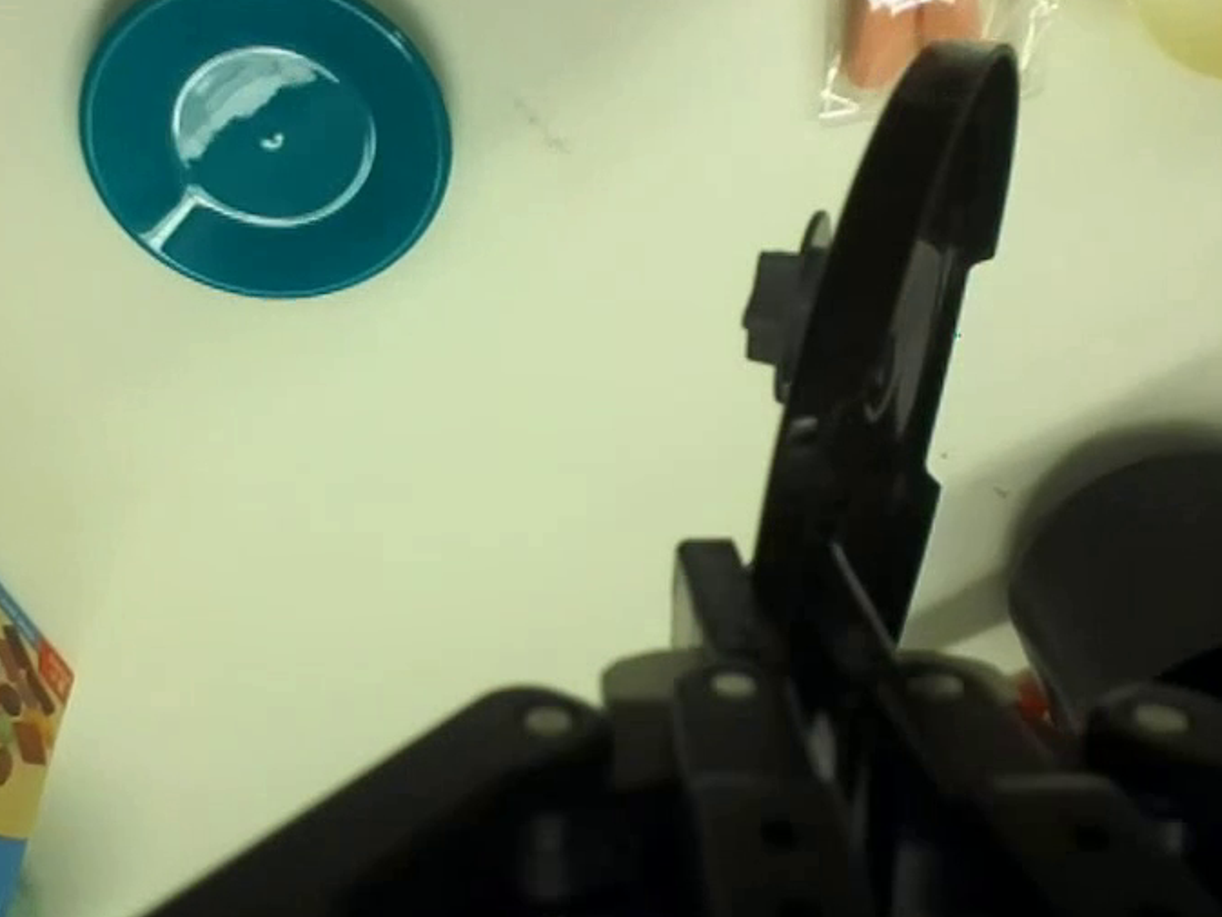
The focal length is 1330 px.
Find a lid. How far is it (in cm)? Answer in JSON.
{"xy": [260, 98], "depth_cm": 35.3}
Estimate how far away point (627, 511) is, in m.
0.457
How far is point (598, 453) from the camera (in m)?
0.441
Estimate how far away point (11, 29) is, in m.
0.348
